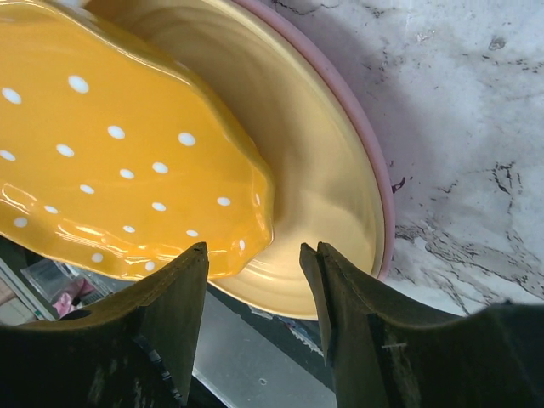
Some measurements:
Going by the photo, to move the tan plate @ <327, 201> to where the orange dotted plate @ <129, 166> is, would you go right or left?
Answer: Left
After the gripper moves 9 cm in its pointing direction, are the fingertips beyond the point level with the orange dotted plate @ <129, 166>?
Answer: Yes
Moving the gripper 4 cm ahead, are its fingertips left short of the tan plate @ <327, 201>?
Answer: No
